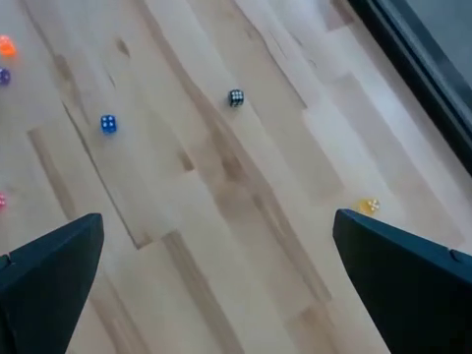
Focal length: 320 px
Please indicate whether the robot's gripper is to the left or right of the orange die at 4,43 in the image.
right
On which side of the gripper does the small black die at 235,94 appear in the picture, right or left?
right
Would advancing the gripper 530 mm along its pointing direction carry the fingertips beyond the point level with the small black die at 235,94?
yes
